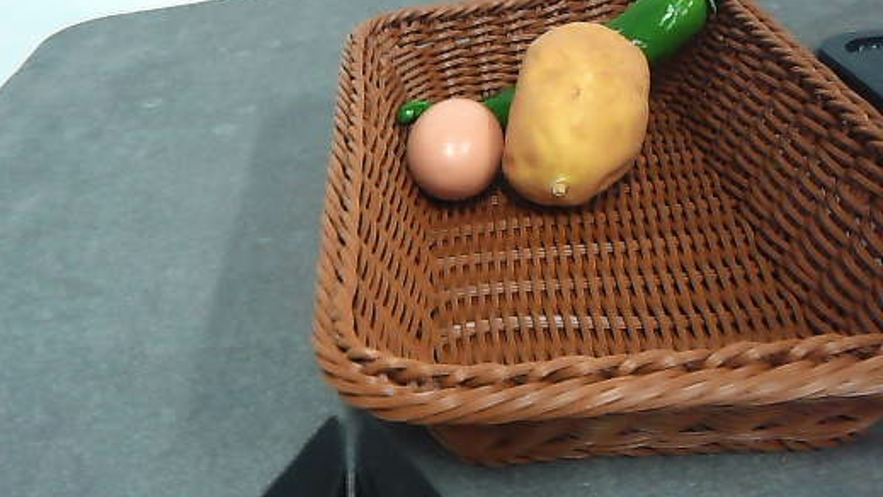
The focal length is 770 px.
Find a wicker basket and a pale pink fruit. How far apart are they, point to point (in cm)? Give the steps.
Wicker basket: pixel (611, 388), depth ~ 19.1 cm
Pale pink fruit: pixel (456, 148), depth ~ 33.5 cm
Offset in the image plane ~ 8.1 cm
Depth offset = 33.5 - 19.1 = 14.4 cm
Straight-line distance = sqrt(offset in the image plane**2 + depth offset**2) = sqrt(8.1**2 + 14.4**2) = 16.5 cm
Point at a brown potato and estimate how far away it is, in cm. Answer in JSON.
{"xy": [577, 114], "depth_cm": 30.3}
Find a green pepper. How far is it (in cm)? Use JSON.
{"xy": [662, 14], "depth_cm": 37.3}
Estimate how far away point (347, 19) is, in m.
0.621
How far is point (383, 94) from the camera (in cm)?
38.5
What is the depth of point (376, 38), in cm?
41.3
